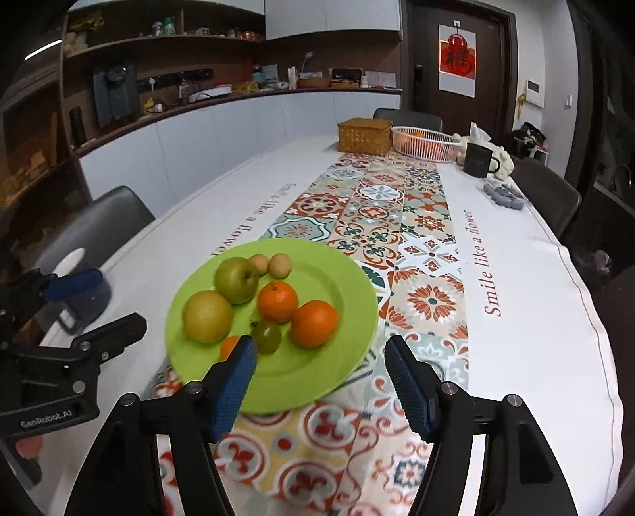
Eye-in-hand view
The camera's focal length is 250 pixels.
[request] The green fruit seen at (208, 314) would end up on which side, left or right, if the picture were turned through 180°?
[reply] right
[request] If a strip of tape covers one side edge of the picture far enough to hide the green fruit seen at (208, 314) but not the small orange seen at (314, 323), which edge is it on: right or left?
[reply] left
